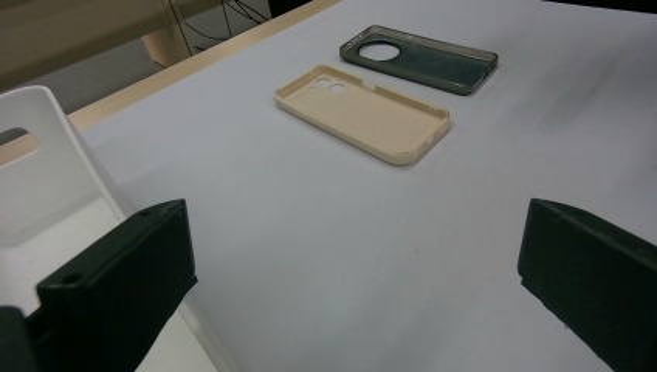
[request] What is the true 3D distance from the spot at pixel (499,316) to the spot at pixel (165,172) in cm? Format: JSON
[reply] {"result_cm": 28.0}
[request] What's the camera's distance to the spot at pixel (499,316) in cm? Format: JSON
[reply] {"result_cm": 19.0}
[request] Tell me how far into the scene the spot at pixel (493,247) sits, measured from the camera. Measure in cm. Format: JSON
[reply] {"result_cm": 22.0}
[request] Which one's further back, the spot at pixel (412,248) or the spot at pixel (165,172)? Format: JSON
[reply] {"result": "spot at pixel (165,172)"}
